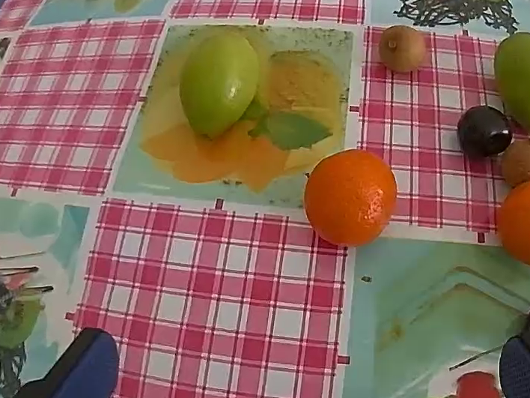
With sorted(objs, key=lambda o: -o.x), would the large orange located at column 349, row 187 appear after or before a detection at the image's centre column?
Options: before | after
before
If this photo were rotated 90 degrees counterclockwise, would the large orange located at column 349, row 187 be below or above the brown fruit located at column 523, row 160?
Options: below | above
below
